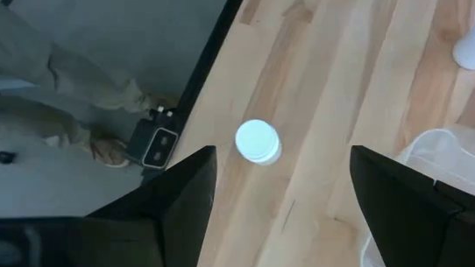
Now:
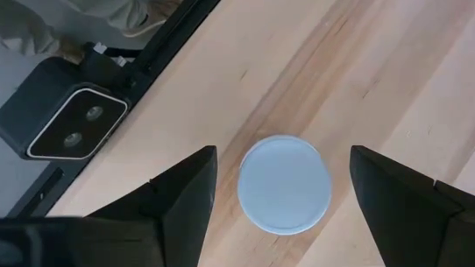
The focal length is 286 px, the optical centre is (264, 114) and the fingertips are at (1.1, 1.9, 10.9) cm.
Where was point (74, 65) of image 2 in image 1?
[151, 120]
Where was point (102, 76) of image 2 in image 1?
[165, 122]
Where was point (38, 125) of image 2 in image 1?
[145, 149]
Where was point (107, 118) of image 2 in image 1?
[169, 143]
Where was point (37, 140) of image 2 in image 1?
[145, 156]
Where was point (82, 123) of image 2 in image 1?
[160, 147]
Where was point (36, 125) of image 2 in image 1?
[144, 149]
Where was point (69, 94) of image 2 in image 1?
[154, 132]
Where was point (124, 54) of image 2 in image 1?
[168, 111]
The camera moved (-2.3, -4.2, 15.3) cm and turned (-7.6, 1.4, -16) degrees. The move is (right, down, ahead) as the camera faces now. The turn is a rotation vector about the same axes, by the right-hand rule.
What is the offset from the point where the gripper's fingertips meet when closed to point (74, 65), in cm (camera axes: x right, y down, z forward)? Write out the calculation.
Same point in image 1: (151, 120)
Lens distortion: small
Without the rotation = (151, 120) rotated by (7.6, -1.4, 16) degrees = (149, 49)
Parallax in x = 149 − 74 = 75 px
Pixels from centre = 149 − 264 = -115 px
Depth = (focal length × move right − pixels from centre × move ahead) / parallax = (286 × (-2.3) − (-115) × 15.3) / 75 = (-657.8 − (-1759.5)) / 75 = 1101.7 / 75 = 14.7 cm
Right of the camera ≈ -9.9 cm
Down from the camera ≈ -2.6 cm
Offset = (right, down, depth) − fingertips = (-9.9, -2.6, 14.7) − (1.1, 1.9, 10.9) = (-11.0, -4.5, 3.8) cm
Between the fingers? no
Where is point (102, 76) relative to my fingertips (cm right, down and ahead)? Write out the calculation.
Same point in image 1: (165, 122)
Lens distortion: small
Without the rotation = (165, 122) rotated by (7.6, -1.4, 16) degrees = (163, 55)
Parallax in x = 163 − 102 = 61 px
Pixels from centre = 163 − 264 = -101 px
Depth = (focal length × move right − pixels from centre × move ahead) / parallax = (286 × (-2.3) − (-101) × 15.3) / 61 = (-657.8 − (-1545.3)) / 61 = 887.5 / 61 = 14.5 cm
Right of the camera = (x − centre x) × depth / focal length = (102 − 264) × 14.5 / 286 = -8.2 cm
Down from the camera = (y − centre y) × depth / focal length = (76 − 114) × 14.5 / 286 = -1.9 cm
Offset = (right, down, depth) − fingertips = (-8.2, -1.9, 14.5) − (1.1, 1.9, 10.9) = (-9.3, -3.8, 3.6) cm
Between the fingers? no
